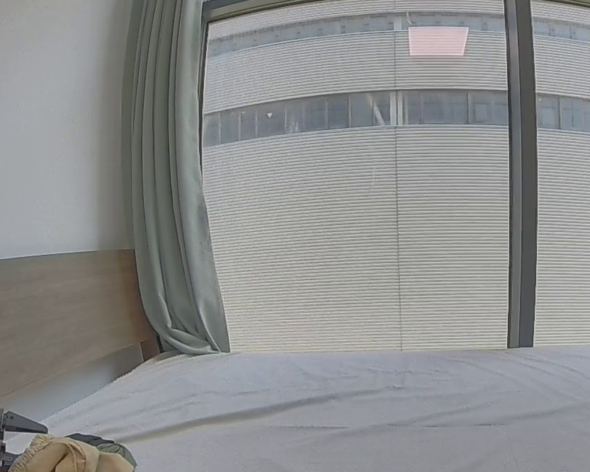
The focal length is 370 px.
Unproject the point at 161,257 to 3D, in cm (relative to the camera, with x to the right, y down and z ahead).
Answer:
(-57.2, 7.2, 164.7)

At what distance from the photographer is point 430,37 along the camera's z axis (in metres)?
1.560

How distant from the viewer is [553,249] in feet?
4.056

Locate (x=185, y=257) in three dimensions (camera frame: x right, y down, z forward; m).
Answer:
(-0.464, 0.075, 1.637)

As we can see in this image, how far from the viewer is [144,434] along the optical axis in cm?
84.3

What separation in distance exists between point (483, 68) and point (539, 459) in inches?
62.33

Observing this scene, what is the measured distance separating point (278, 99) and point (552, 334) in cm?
156.7

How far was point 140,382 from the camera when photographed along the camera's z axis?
1.294m

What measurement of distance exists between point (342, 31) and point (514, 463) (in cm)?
180.5

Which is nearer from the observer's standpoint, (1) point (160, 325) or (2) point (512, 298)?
(2) point (512, 298)

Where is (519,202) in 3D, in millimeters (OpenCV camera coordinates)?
(848, -179, 1290)

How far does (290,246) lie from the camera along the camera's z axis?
1657mm

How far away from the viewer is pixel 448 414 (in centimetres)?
72.0

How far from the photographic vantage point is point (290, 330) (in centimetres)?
164.0

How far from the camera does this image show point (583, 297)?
1169 mm

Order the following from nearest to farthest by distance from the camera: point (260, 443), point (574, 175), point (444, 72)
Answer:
point (260, 443), point (574, 175), point (444, 72)

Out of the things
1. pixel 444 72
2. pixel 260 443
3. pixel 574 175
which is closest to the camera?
pixel 260 443

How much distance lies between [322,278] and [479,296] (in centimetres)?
68.2

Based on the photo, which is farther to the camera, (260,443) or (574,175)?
(574,175)

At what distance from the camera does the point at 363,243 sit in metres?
1.565

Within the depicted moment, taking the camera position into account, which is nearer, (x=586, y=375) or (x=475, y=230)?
(x=586, y=375)

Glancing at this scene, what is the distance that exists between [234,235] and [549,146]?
1.382m

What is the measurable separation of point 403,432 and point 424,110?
1.328 m
